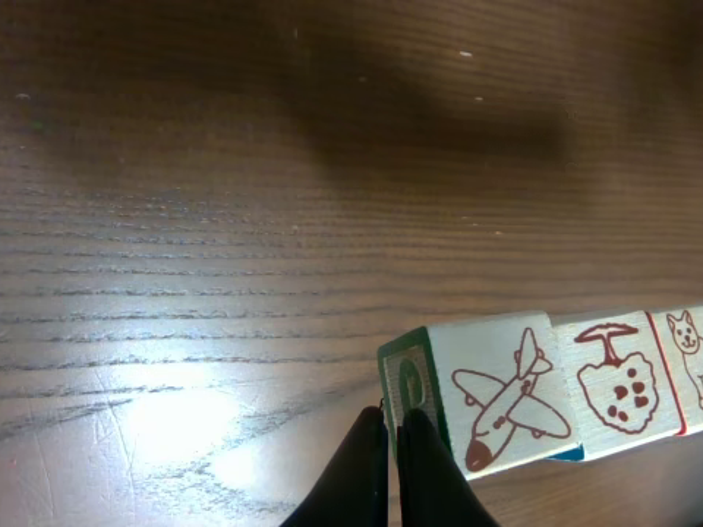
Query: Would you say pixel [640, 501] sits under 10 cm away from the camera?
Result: no
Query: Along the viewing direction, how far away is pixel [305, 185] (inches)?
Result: 6.8 in
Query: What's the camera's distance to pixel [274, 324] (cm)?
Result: 18.2 cm
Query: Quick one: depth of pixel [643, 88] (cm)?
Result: 21.7 cm
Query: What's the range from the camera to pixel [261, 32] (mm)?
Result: 155 mm
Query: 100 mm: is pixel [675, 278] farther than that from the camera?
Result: yes
